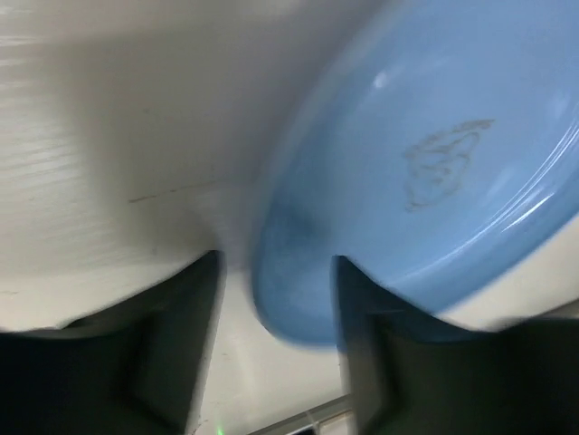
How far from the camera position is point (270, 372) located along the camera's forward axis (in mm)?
253

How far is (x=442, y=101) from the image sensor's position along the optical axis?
13.3 cm

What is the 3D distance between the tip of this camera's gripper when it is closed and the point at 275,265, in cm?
1.2

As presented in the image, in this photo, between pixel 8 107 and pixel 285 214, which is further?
pixel 285 214

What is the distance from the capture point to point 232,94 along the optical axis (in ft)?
0.352

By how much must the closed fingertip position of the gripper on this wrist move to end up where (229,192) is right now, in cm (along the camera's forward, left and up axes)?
(-1.8, 1.6, 2.7)

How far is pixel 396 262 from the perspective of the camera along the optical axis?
7.82 inches

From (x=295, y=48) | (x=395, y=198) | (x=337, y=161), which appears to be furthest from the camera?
(x=395, y=198)

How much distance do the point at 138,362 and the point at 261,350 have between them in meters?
0.159

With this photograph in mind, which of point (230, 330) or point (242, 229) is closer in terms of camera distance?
point (242, 229)

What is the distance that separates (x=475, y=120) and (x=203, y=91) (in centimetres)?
11.2

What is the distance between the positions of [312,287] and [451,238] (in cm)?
8.7

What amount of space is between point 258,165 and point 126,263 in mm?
64

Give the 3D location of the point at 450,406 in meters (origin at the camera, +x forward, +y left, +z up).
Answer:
(0.051, -0.023, -0.027)

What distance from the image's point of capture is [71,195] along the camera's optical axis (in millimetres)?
111

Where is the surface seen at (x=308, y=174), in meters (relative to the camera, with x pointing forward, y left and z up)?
(0.132, -0.007, 0.017)

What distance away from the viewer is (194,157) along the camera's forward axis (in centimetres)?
11.7

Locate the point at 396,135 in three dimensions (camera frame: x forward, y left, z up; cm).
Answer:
(13.6, -4.1, 3.3)

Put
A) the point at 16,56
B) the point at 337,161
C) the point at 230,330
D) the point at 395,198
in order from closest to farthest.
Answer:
the point at 16,56
the point at 337,161
the point at 395,198
the point at 230,330

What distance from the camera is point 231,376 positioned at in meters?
0.236

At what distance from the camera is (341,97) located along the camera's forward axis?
0.120 m

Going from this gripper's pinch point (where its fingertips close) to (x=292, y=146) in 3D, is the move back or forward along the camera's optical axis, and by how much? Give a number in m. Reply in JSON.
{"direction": "back", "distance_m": 0.024}

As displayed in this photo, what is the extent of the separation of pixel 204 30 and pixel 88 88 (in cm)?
3.4

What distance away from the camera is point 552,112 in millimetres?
160

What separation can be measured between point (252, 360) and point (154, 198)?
0.148 metres

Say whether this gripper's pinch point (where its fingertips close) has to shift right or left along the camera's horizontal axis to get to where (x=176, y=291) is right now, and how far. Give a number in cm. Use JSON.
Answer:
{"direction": "left", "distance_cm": 2.5}

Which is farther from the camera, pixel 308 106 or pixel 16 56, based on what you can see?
pixel 308 106
